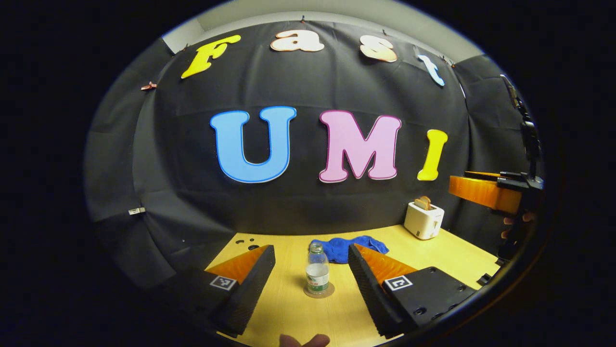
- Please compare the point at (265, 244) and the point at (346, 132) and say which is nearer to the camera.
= point at (346, 132)
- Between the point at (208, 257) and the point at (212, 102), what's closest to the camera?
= point at (212, 102)
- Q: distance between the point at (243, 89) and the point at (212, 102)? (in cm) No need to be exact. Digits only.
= 14
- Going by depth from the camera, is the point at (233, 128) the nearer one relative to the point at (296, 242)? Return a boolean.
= true
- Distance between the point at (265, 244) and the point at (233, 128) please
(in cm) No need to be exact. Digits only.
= 58
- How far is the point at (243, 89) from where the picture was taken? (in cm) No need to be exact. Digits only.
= 46
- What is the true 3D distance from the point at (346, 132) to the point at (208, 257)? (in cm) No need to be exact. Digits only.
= 93
